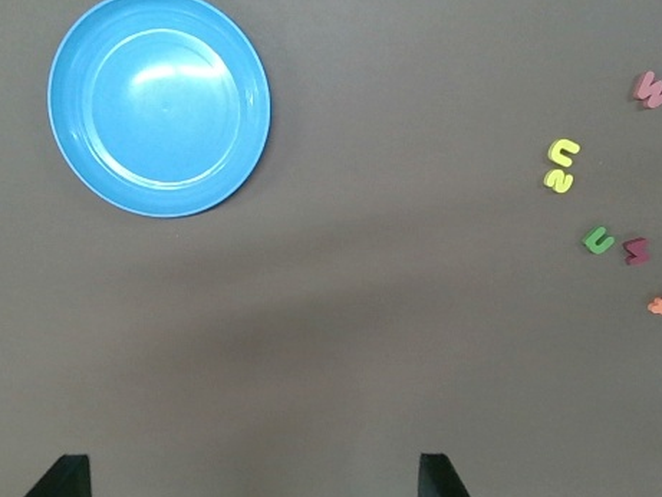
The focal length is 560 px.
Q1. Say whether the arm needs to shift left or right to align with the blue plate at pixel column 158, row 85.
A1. left

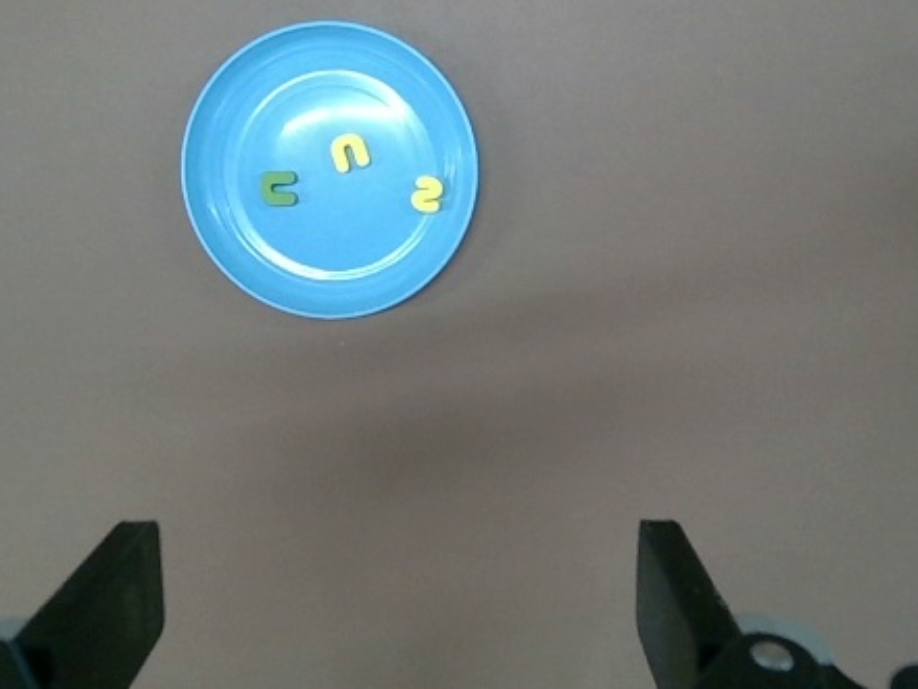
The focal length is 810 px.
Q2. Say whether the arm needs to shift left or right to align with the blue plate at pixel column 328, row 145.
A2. left

